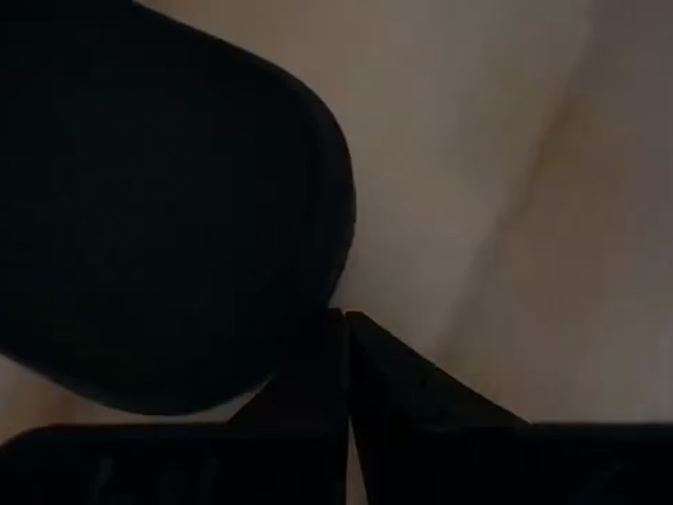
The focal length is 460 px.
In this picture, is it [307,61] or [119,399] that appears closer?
[119,399]

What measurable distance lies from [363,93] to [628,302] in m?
0.09

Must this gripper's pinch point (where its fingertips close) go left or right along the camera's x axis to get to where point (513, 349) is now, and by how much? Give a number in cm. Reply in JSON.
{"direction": "right", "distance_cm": 4.2}

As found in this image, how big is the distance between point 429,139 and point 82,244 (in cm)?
9.3

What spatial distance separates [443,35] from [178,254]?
9.8 centimetres

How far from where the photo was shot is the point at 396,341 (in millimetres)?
87

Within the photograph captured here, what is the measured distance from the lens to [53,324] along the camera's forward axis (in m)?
0.10

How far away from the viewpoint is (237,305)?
9.6 centimetres

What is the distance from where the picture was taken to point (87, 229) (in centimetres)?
10.1

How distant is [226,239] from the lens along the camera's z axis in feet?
0.33

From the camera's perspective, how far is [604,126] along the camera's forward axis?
0.13 meters

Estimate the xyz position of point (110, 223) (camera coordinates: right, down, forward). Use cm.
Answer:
(-5.2, -0.7, 10.1)

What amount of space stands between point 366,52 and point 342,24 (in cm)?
1.2

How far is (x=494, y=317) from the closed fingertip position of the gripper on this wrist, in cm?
3.9

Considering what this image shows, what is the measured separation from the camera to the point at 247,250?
3.87 inches

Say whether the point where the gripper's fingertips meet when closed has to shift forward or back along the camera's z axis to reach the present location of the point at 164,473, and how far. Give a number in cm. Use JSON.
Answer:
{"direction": "back", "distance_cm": 7.5}

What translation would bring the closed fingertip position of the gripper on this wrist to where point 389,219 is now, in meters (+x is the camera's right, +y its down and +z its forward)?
(0.012, -0.029, 0.013)

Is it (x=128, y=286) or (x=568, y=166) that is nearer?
(x=128, y=286)

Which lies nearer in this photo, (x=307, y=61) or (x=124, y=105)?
(x=124, y=105)

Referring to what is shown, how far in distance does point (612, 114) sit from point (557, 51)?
0.077ft

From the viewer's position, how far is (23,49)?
112mm

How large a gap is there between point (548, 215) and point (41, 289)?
12.6 cm

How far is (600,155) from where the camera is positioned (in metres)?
0.13

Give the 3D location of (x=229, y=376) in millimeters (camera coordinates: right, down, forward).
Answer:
(-23, 26, 94)

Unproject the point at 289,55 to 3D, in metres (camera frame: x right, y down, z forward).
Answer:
(-0.014, -0.058, 0.133)
